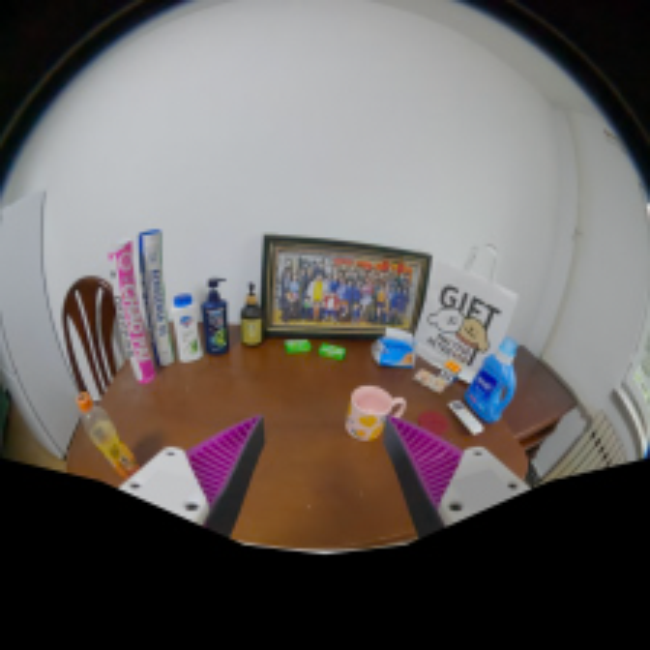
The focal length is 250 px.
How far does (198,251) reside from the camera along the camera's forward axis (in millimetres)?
791

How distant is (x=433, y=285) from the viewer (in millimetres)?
808

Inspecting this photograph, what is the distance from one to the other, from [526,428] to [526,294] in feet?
2.80

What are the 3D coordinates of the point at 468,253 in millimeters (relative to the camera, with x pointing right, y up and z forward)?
(629, 309, 967)

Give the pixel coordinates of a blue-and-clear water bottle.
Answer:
[494,378]

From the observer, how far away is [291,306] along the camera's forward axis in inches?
34.65

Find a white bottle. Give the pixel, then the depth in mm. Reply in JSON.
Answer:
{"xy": [184, 329], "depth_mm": 644}

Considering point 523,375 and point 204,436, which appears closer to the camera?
point 204,436

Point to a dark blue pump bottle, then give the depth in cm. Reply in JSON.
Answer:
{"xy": [216, 314], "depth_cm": 68.7}

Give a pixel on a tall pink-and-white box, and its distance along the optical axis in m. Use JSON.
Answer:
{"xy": [132, 303], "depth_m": 0.476}

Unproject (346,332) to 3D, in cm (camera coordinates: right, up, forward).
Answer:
(7.4, -3.2, 93.1)

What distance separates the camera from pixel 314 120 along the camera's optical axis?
649 millimetres

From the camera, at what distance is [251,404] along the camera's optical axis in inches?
23.56

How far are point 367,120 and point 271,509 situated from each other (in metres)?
1.13

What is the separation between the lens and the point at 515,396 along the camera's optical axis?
2.720 feet

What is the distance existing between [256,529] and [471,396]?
0.68m

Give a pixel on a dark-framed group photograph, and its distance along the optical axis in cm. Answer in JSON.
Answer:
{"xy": [346, 288], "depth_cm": 89.4}

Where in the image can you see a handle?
(398, 407)

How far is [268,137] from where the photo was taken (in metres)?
0.66

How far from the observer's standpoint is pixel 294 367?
765mm

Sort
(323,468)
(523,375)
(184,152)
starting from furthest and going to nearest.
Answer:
(523,375)
(184,152)
(323,468)

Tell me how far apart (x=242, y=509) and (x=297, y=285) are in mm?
697

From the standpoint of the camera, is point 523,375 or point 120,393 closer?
point 120,393
